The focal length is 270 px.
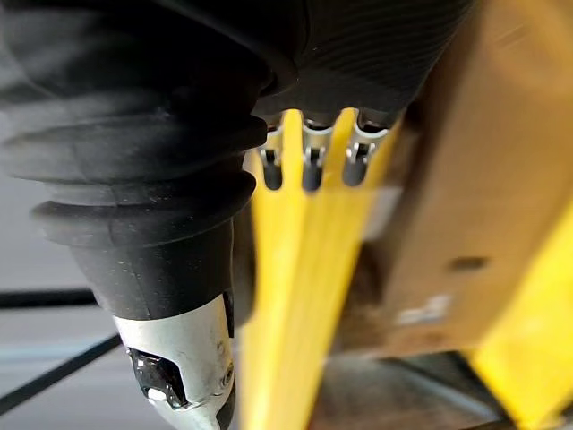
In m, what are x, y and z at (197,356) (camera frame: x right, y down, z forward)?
(-0.022, 0.036, 0.074)

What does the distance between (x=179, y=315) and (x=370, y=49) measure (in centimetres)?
8.2

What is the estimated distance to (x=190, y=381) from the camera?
7.4 centimetres

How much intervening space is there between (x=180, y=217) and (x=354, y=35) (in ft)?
0.19

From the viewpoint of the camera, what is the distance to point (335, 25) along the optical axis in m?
0.06

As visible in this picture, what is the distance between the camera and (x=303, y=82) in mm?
81

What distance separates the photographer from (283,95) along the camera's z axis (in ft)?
0.28

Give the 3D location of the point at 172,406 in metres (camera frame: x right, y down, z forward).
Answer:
(-0.030, 0.050, 0.075)

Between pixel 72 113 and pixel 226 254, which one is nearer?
pixel 72 113

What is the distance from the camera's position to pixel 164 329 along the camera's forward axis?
0.07m

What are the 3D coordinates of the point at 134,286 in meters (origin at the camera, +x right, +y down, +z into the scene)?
(-0.033, 0.014, 0.061)

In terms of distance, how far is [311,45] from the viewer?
0.07 metres

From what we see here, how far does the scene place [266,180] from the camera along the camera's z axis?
0.606ft

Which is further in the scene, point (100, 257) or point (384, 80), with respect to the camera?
point (384, 80)

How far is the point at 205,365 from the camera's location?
76mm

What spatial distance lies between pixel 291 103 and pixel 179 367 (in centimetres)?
8.9

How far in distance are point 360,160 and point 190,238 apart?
13.6 centimetres

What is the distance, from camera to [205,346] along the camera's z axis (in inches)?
2.92

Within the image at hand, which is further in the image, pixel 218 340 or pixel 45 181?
pixel 218 340

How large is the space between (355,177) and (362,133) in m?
0.04
